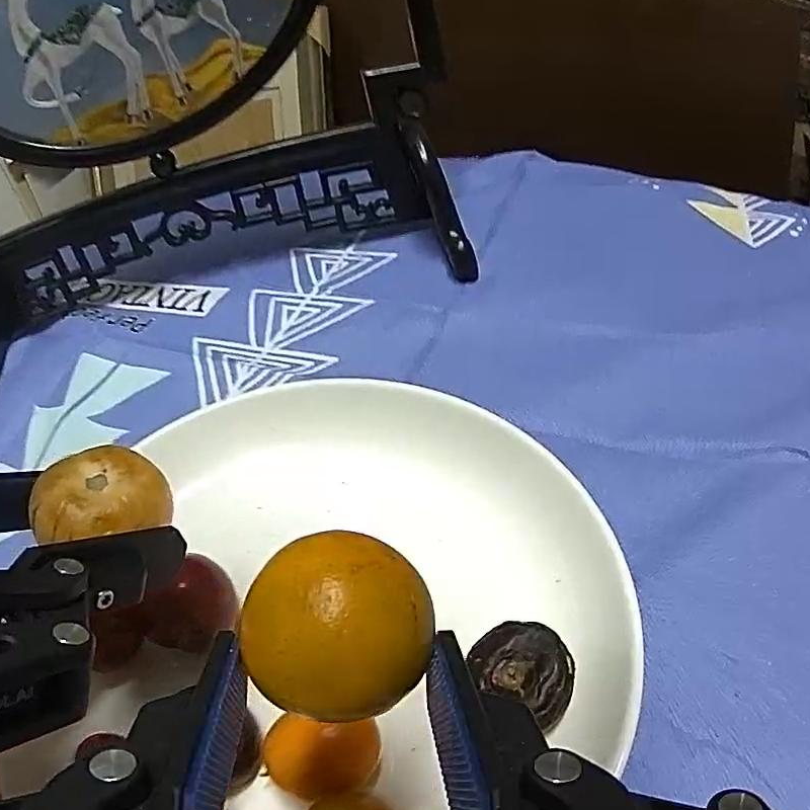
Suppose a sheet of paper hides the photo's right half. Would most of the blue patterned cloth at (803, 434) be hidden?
yes
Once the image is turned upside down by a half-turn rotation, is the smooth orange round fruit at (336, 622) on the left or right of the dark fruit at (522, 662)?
right
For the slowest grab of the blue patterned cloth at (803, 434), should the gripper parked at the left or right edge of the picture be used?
left
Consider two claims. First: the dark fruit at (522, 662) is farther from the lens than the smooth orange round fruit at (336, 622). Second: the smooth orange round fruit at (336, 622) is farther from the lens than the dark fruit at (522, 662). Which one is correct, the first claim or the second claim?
the first claim
